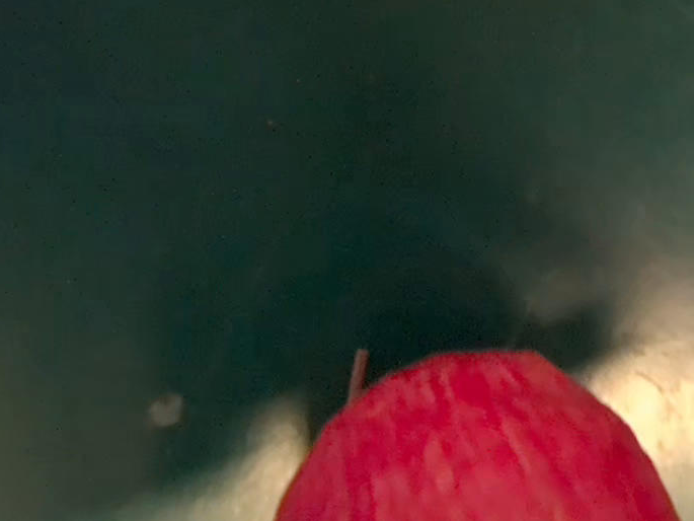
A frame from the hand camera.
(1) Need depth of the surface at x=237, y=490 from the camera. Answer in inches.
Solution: 5.3 in or so.
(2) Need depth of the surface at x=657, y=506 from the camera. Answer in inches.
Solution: 3.5 in or so.
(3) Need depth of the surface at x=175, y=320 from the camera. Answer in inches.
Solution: 4.9 in or so.
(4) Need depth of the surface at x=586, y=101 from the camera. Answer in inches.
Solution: 4.4 in or so.
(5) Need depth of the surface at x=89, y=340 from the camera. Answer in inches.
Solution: 5.0 in or so.
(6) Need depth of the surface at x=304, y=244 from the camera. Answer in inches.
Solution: 4.7 in or so.
